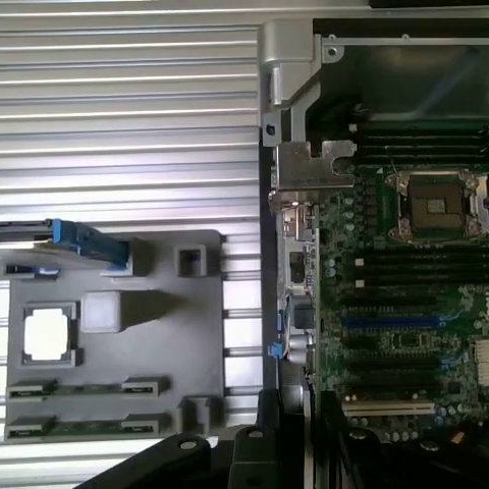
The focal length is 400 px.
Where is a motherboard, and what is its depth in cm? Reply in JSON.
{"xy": [448, 325], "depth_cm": 39.9}
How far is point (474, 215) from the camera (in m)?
0.404
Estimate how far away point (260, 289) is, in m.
0.422
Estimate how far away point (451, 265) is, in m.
0.403
